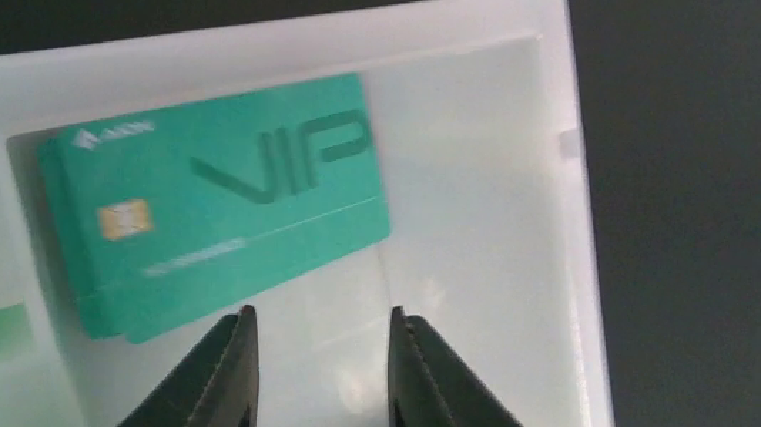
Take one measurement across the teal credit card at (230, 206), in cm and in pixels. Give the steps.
True span: about 9.2 cm
Edges: (62, 243), (380, 175)
Span in pixels = sqrt((380 - 62)^2 + (243 - 175)^2) = 325 px
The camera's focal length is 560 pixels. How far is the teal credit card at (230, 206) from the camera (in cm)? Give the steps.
Distance = focal length * true span / span in pixels = 560 * 9.2 / 325 = 15.9 cm
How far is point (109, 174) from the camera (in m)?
0.14
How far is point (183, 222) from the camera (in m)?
0.15
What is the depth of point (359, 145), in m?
0.17
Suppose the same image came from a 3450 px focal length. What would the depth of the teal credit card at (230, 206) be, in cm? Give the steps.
Distance = focal length * true span / span in pixels = 3450 * 9.2 / 325 = 97.7 cm
